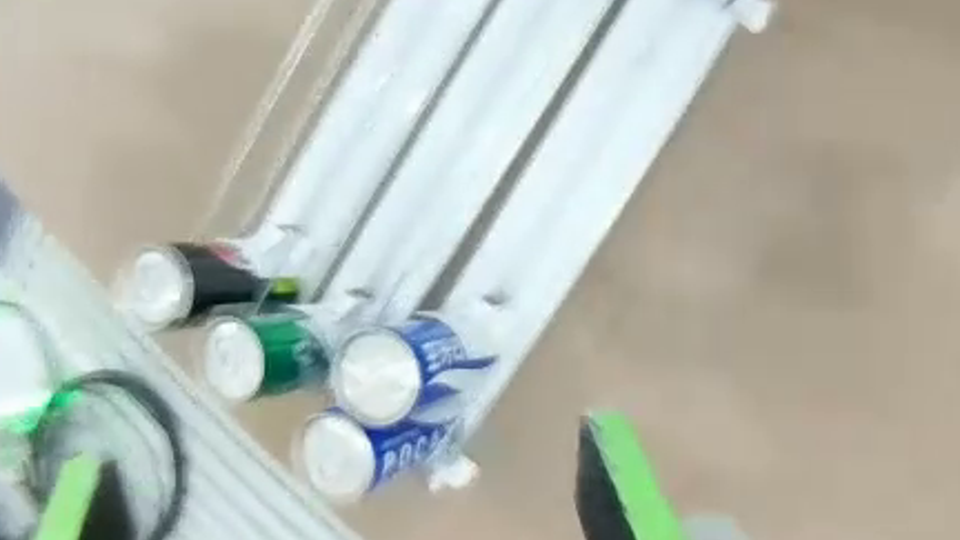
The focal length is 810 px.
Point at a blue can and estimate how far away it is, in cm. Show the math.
Location: (394, 372)
Edges: (383, 327), (430, 405)
Span in the image = √((430 − 383)² + (405 − 327)²) = 91 px
Actual span ≈ 4.8 cm
Depth = focal length × actual span / span in the image = 810 × 4.8 / 91 = 42.7 cm
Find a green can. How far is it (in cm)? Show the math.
Location: (270, 354)
Edges: (261, 315), (271, 394)
Span in the image = √((271 − 261)² + (394 − 315)²) = 80 px
Actual span ≈ 4.7 cm
Depth = focal length × actual span / span in the image = 810 × 4.7 / 80 = 47.6 cm
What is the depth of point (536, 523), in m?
0.519
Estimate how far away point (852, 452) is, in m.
0.433
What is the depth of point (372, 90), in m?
0.572
